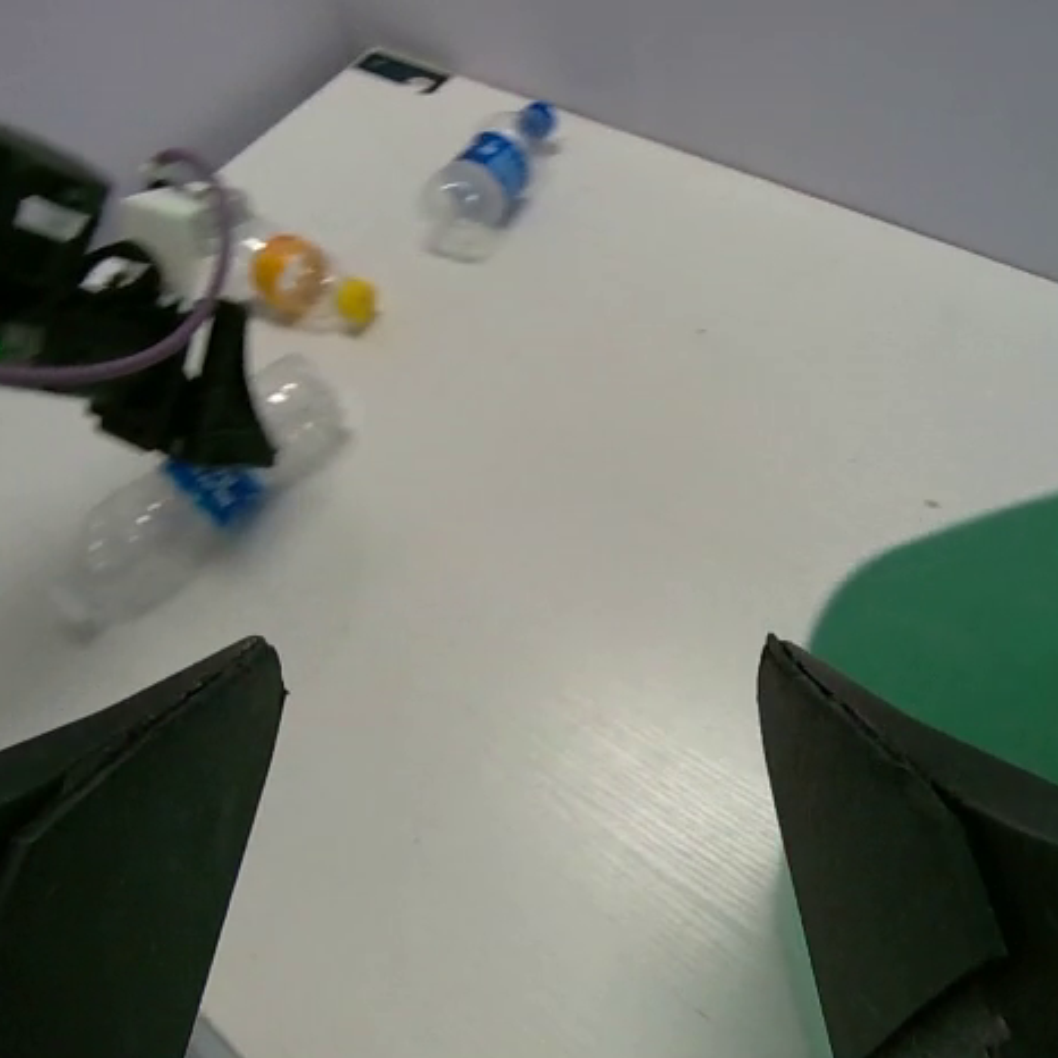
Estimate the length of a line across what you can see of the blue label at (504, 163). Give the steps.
True span ≈ 5.1 cm
Edge pixels: (475, 141), (527, 181)
Apparent span = √((527 - 475)² + (181 - 141)²) = 66 px
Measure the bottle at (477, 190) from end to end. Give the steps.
True span ≈ 15.9 cm
Edge pixels: (436, 253), (536, 102)
Apparent span = √((536 - 436)² + (253 - 102)²) = 181 px
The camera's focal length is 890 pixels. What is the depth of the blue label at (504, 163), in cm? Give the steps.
Depth = focal length · true span / apparent span = 890 · 5.1 / 66 = 68.8 cm
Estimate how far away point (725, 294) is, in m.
0.665
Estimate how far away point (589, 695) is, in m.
0.518
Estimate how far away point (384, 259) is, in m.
0.740
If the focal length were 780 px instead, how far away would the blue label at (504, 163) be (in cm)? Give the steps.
Depth = focal length · true span / apparent span = 780 · 5.1 / 66 = 60.3 cm
